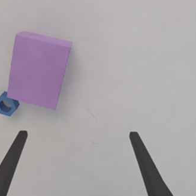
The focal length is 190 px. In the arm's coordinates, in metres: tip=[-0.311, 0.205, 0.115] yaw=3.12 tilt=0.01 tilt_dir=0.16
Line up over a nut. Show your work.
Nut: at (3, 107)
Going straight down, the gripper lands at: (79, 90)
Offset right in the image ≈ -0.096 m
Offset up in the image ≈ -0.024 m
Image right, in the arm's axes = (cos(yaw), sin(yaw)) = (cos(3.12), sin(3.12)) = (-1.000, 0.022)
Image up, in the arm's axes = (-sin(yaw), cos(yaw)) = (-0.022, -1.000)
Move = offset right * image right + offset up * image up = -0.096 * (-1.000, 0.022) + (-0.024) * (-0.022, -1.000) = (0.097, 0.022) m
Target = tip + move = (-0.311, 0.205) + (0.097, 0.022) = (-0.214, 0.227) m
Distance to move = sqrt(0.097^2 + 0.022^2) = 0.099 m
Lined up before the move (within 0.02 m)? 0.099 >= 0.02, so no
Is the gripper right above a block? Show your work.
Block: at (38, 69)
Going straight down, the gripper lands at: (79, 90)
Offset right in the image ≈ -0.041 m
Offset up in the image ≈ 0.035 m
Image right, in the arm's axes = (cos(yaw), sin(yaw)) = (cos(3.12), sin(3.12)) = (-1.000, 0.022)
Image up, in the arm's axes = (-sin(yaw), cos(yaw)) = (-0.022, -1.000)
Move = offset right * image right + offset up * image up = -0.041 * (-1.000, 0.022) + 0.035 * (-0.022, -1.000) = (0.040, -0.036) m
Target = tip + move = (-0.311, 0.205) + (0.040, -0.036) = (-0.271, 0.169) m
Distance to move = sqrt(0.040^2 + (-0.036)^2) = 0.054 m
Lined up (within 0.02 m)? 0.054 >= 0.02, so no
